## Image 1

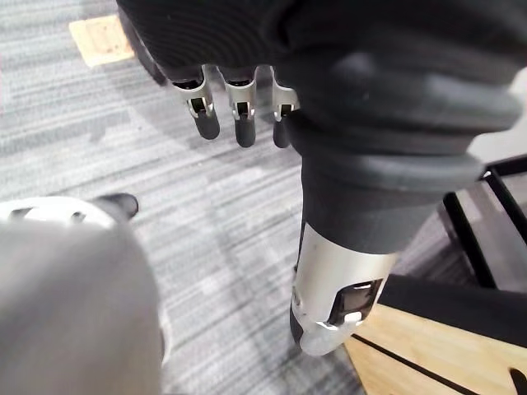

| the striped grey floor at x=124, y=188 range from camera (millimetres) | 606 |
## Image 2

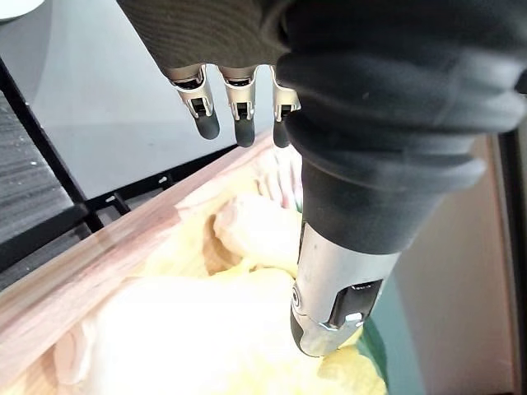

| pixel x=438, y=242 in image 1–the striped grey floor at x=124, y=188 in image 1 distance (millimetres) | 1023 |
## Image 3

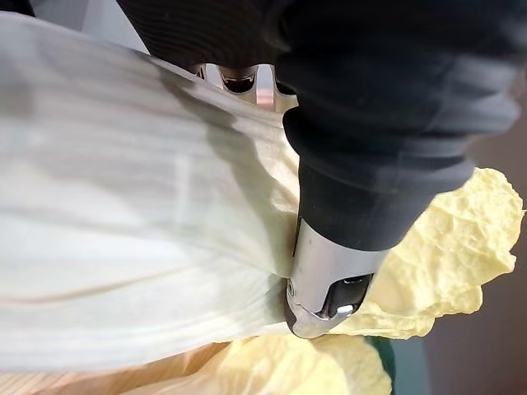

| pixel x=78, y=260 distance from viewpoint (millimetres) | 106 |
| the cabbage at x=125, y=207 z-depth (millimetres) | 112 |
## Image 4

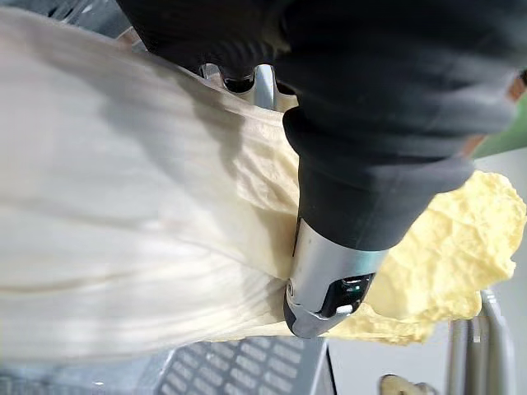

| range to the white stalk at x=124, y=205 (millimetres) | 94 |
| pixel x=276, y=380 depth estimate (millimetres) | 259 |
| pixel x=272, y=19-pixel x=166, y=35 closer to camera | pixel x=272, y=19 |
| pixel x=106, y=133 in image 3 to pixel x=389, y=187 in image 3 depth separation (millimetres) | 49 |
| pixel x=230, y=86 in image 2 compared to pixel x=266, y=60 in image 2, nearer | pixel x=266, y=60 in image 2 |
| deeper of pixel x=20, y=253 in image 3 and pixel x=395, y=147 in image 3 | pixel x=20, y=253 in image 3 |
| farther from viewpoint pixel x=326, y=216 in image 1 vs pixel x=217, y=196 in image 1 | pixel x=217, y=196 in image 1 |
